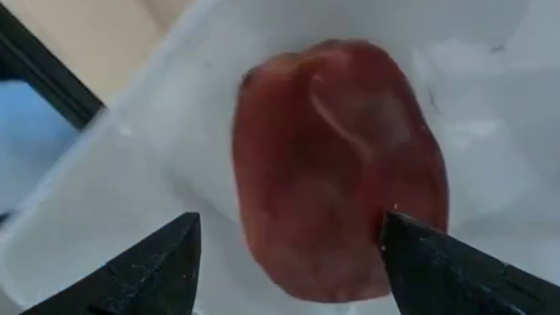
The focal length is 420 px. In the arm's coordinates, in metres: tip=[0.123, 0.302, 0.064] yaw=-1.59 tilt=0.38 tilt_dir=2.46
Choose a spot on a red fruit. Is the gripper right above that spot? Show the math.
Red fruit: pixel (340, 165)
Going straight down, the gripper lands at: (310, 197)
Gap right in the picture: about 0.007 m
Gap up in the picture: about 0.009 m
Picture right, in the arm's axes = (cos(yaw), sin(yaw)) = (cos(-1.59), sin(-1.59)) = (-0.019, -1.000)
Picture up, in the arm's axes = (-sin(yaw), cos(yaw)) = (1.000, -0.019)
Move = gap right * picture right + gap up * picture up = 0.007 * (-0.019, -1.000) + 0.009 * (1.000, -0.019) = (0.009, -0.007) m
Target = tip + move = (0.123, 0.302) + (0.009, -0.007) = (0.132, 0.295) m
Distance to move = sqrt(0.009^2 + (-0.007)^2) = 0.011 m
Lined up (within 0.02 m)? 0.011 < 0.02, so yes
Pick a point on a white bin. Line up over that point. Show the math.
White bin: pixel (497, 10)
Going straight down, the gripper lands at: (310, 197)
Gap right in the picture: about 0.048 m
Gap up in the picture: about 0.040 m
Picture right, in the arm's axes = (cos(yaw), sin(yaw)) = (cos(-1.59), sin(-1.59)) = (-0.019, -1.000)
Picture up, in the arm's axes = (-sin(yaw), cos(yaw)) = (1.000, -0.019)
Move = gap right * picture right + gap up * picture up = 0.048 * (-0.019, -1.000) + 0.040 * (1.000, -0.019) = (0.039, -0.049) m
Target = tip + move = (0.123, 0.302) + (0.039, -0.049) = (0.162, 0.253) m
Distance to move = sqrt(0.039^2 + (-0.049)^2) = 0.063 m
Lined up before moving (within 0.02 m)? 0.063 >= 0.02, so no
